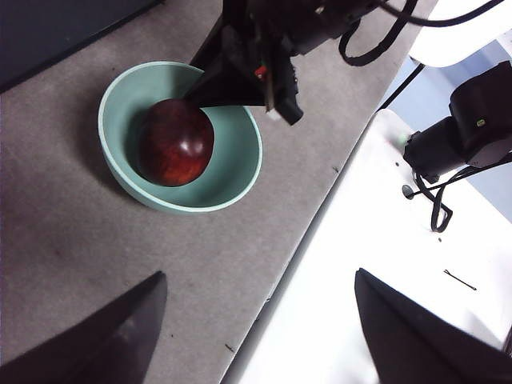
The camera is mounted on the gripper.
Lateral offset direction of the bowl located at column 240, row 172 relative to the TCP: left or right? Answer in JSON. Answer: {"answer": "left"}
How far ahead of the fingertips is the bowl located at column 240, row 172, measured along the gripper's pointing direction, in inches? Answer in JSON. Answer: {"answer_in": 6.9}
